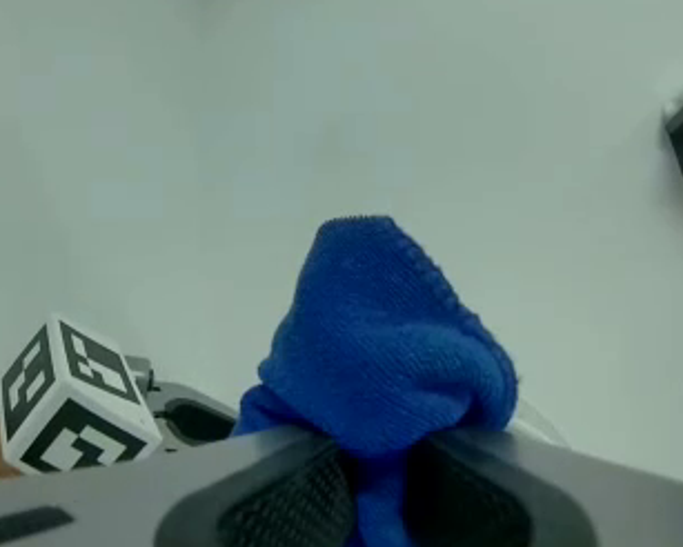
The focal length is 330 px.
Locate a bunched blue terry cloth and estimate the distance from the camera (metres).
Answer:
(383, 330), 0.097 metres

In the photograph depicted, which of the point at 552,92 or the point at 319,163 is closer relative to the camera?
the point at 552,92

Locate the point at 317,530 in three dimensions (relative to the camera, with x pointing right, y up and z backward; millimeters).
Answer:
(-8, -72, -83)

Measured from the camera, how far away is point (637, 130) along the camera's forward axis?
421mm

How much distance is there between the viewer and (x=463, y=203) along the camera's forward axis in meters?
0.568

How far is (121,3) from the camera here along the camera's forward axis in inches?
26.94

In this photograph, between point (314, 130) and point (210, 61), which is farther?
point (210, 61)

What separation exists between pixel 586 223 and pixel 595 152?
0.129m

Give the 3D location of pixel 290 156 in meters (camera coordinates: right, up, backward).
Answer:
(-0.122, 0.269, -0.751)

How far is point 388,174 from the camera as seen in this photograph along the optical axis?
638 mm

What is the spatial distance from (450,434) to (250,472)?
53mm

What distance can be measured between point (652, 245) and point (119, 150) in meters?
1.102

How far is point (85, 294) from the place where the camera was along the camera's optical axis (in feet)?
1.993

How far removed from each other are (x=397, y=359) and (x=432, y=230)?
1.749ft

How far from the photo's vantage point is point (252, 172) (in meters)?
0.803

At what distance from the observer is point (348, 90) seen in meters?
0.689

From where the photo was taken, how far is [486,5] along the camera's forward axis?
21.43 inches

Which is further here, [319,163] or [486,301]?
[319,163]
